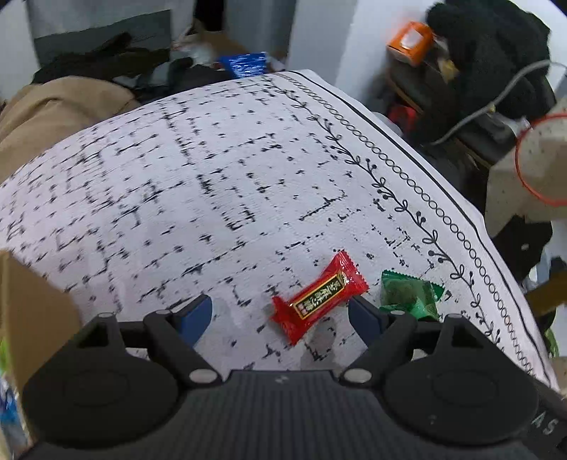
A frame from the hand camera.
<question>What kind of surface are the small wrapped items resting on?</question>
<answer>A white cloth with a floral pattern</answer>
<question>Given 40 cm, is the patterned cloth near (212, 184) nearer the camera than that? True or false?</question>
<answer>True.</answer>
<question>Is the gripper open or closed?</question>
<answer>The gripper is open, with its two black fingers apart.</answer>
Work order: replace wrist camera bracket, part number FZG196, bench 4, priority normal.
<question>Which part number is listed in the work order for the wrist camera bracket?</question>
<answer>The part number listed is FZG196.</answer>
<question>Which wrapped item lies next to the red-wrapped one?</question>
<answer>A green-wrapped item lies to the right of the red-wrapped one.</answer>
